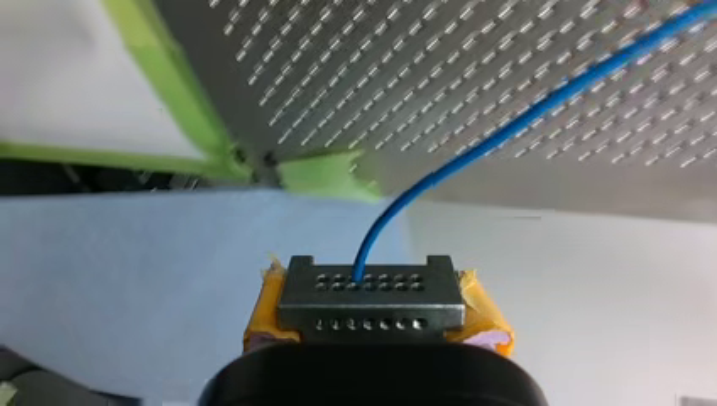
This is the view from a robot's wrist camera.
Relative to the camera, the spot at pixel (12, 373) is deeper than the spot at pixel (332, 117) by 17.6 in.
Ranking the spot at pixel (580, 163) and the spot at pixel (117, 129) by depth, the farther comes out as the spot at pixel (117, 129).
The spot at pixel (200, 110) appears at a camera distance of 15.9 in.
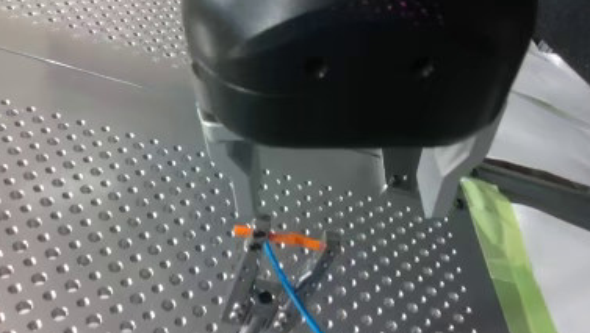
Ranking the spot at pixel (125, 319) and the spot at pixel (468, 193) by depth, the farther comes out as the spot at pixel (468, 193).
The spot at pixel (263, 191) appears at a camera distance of 16.1 in.
